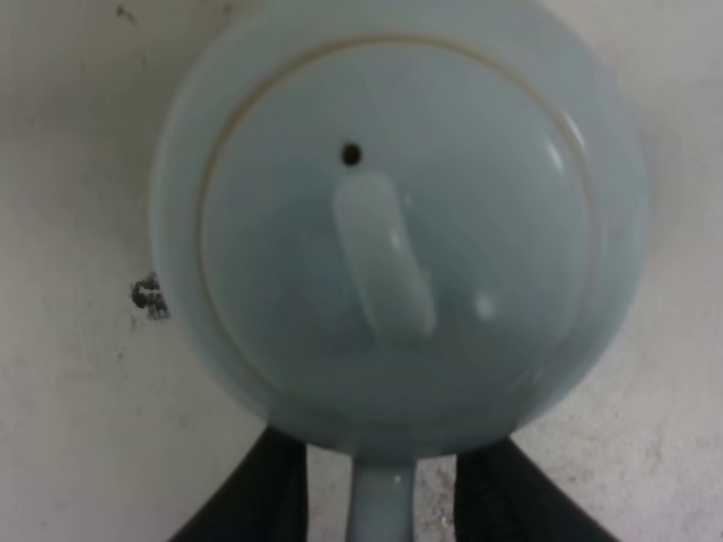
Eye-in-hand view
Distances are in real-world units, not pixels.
How distant is pixel (684, 412) from pixel (139, 186)? A rough figure will do.
=> 138 millimetres
does pixel (646, 311) exceed 200 millimetres in distance from the camera
=> no
Determine the distance from pixel (593, 376) to pixel (646, 311). A rough figure will do.
=> 19 millimetres
Let me know the depth of pixel (128, 94). A rough figure will do.
=> 156 millimetres
How far back from the lens is pixel (35, 287)? A rough figure will do.
=> 169 millimetres
